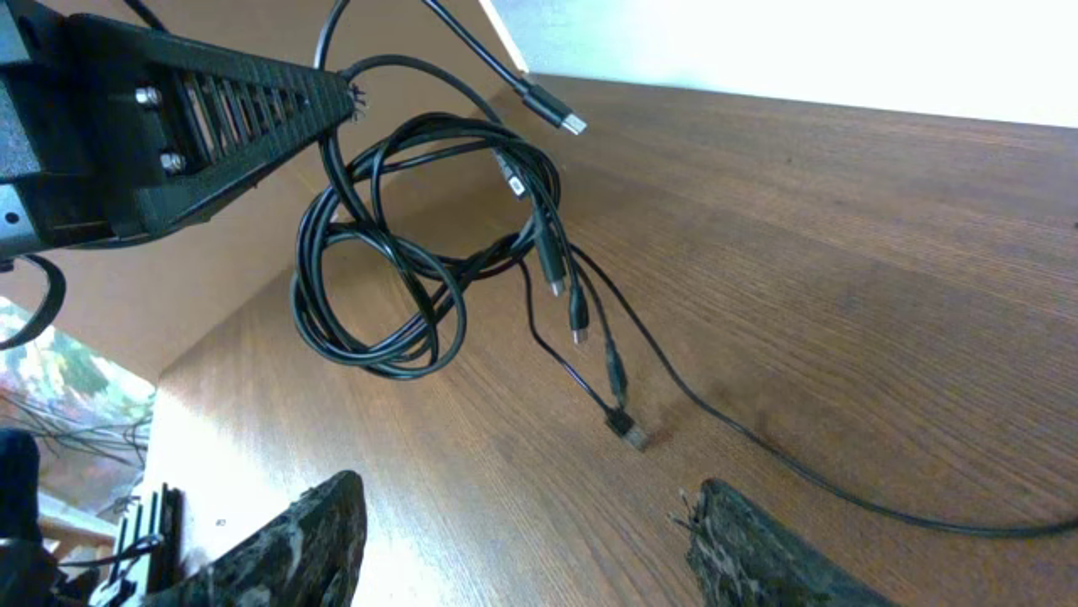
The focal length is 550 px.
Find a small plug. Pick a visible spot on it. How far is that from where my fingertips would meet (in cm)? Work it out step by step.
Where the fingertips would meet: at (533, 504), depth ≈ 9.5 cm
Small plug: at (630, 432), depth ≈ 36.9 cm
Ahead = object depth - fingertip depth = 36.9 - 9.5 = 27.4 cm
Right of the fingertips ≈ 6.5 cm
Down from the fingertips ≈ 5.2 cm
Total distance = sqrt(ahead^2 + right^2 + down^2) = sqrt(27.4^2 + 6.5^2 + 5.2^2) = 28.6 cm
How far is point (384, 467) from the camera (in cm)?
46.6
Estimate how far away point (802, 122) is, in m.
0.50
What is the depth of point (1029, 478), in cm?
24.9
